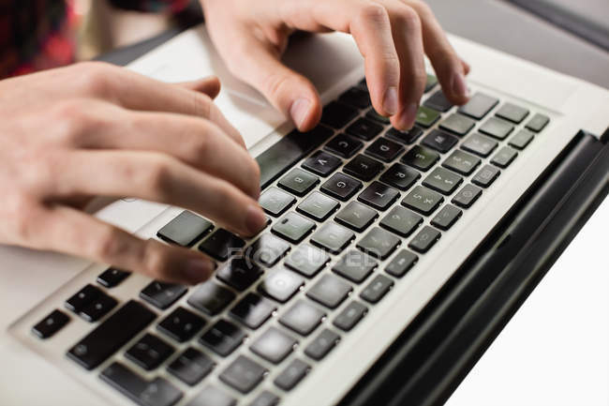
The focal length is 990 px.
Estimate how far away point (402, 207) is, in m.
0.474
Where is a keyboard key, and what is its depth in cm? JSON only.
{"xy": [111, 335], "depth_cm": 41.4}
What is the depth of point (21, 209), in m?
0.428
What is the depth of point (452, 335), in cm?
43.2
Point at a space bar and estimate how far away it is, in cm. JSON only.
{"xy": [289, 152], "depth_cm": 51.1}
